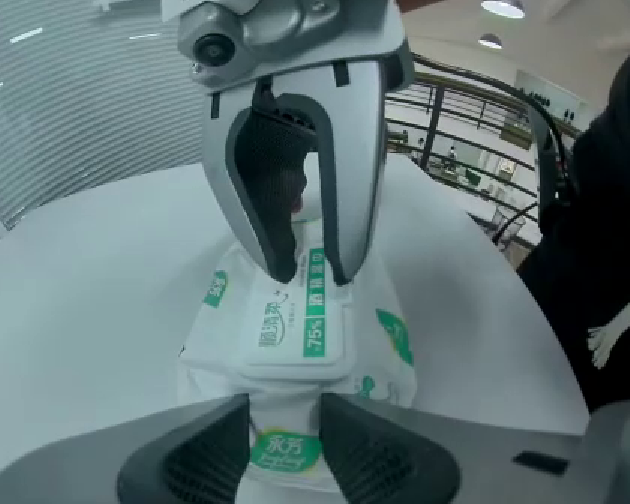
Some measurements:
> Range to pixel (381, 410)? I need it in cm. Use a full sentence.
Along the camera's viewing axis, pixel (381, 410) is 7.2 cm out.
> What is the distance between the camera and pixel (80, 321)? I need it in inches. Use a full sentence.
Along the camera's viewing axis, pixel (80, 321) is 5.8 in out.
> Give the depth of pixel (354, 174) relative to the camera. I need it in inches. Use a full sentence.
The depth of pixel (354, 174) is 3.6 in.
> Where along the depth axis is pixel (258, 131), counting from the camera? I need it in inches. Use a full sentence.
Pixel (258, 131) sits 4.6 in from the camera.
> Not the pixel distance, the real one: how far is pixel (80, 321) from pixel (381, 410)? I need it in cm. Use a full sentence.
Pixel (80, 321) and pixel (381, 410) are 26.5 cm apart.
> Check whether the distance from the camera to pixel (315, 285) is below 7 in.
Yes
